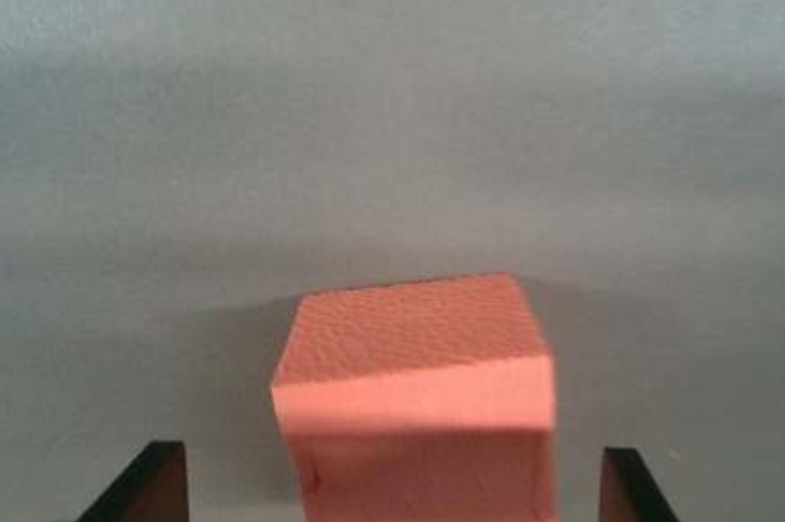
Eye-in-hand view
need to line up on the orange block at (419, 475), how much each way 0.6 cm right, then 1.1 cm up
